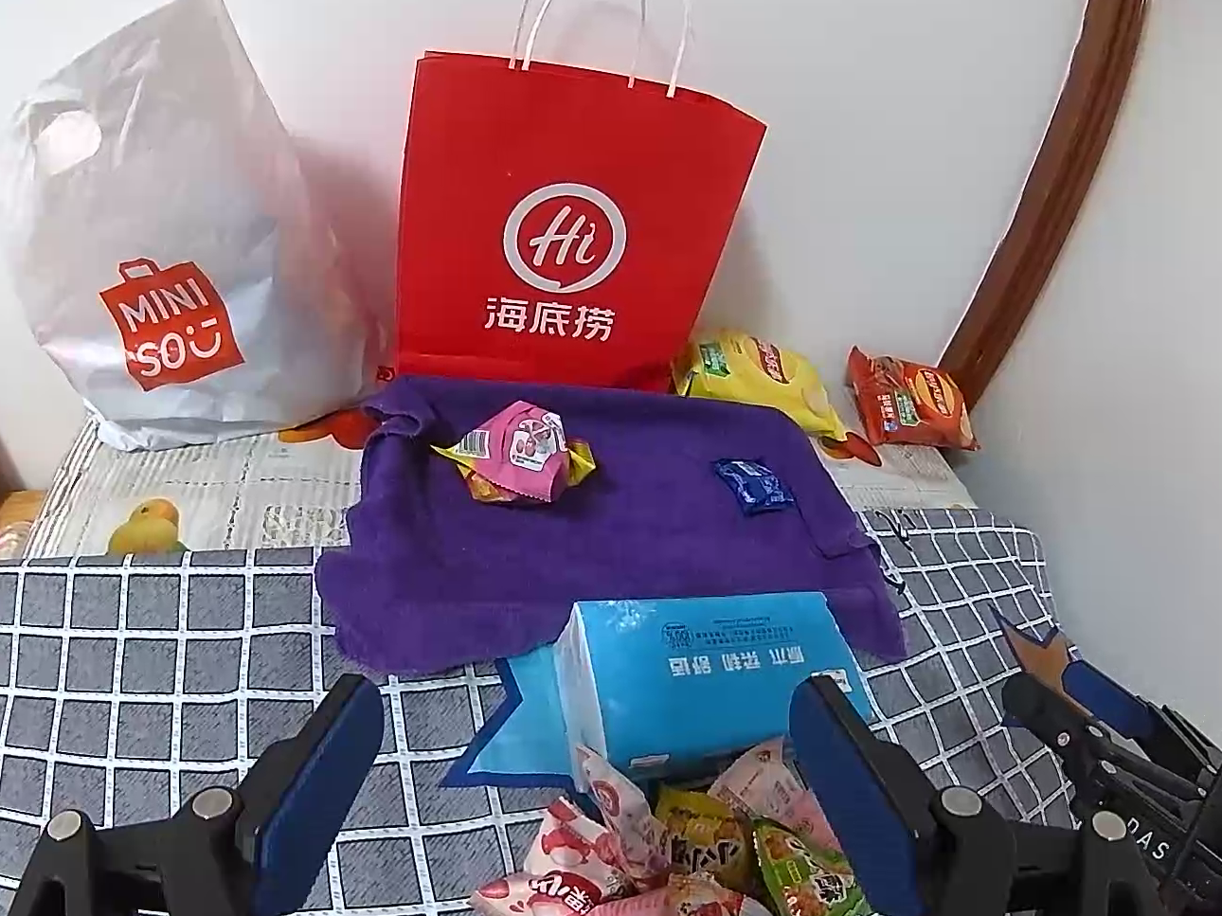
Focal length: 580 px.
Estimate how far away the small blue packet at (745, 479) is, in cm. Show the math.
Real span ≈ 5.9 cm
Opposite edges: (726, 459), (777, 511)
Apparent span = √((777 - 726)² + (511 - 459)²) = 73 px
Depth = focal length × real span / apparent span = 580 × 5.9 / 73 = 46.9 cm
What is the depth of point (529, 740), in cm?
28.6
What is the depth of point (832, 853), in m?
0.228
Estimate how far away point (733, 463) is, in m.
0.458
